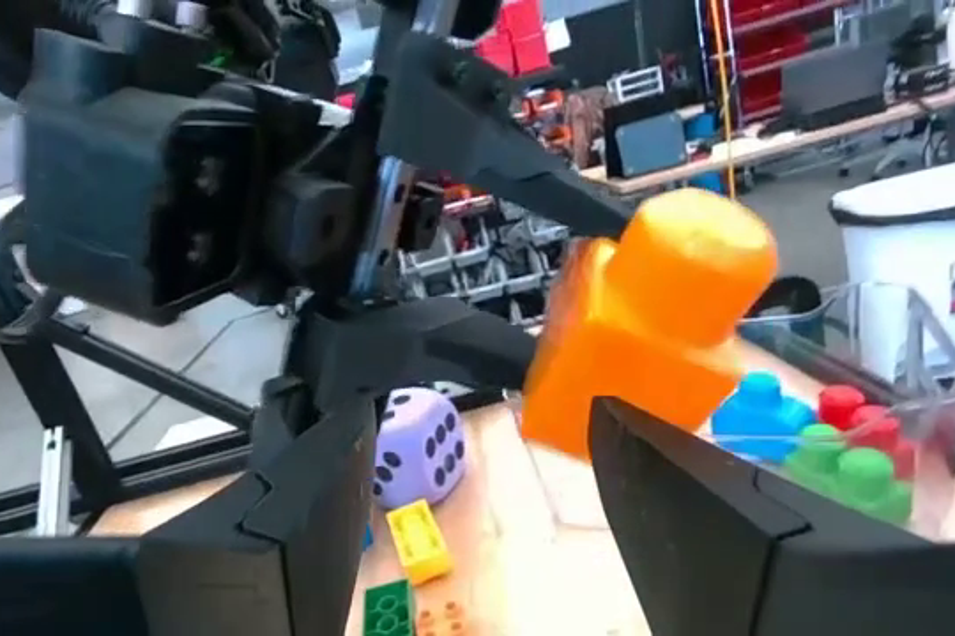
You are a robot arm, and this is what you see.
[request] Which direction in the picture, right or left, would the blue brick at (759,414) travel if it were pushed directly away from the gripper?
[reply] Right.
[request] If a cursor that belongs on the blue brick at (759,414) sat on the purple die at (420,444) instead, which way would it be off, right or left?
[reply] Left.
